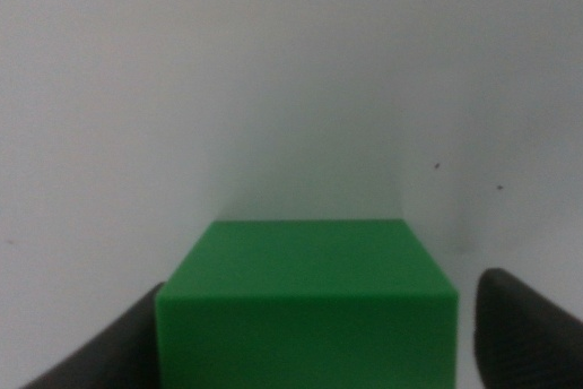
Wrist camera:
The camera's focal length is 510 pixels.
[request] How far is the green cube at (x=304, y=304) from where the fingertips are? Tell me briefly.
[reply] The separation between the fingertips and the green cube at (x=304, y=304) measures 3.2 centimetres.
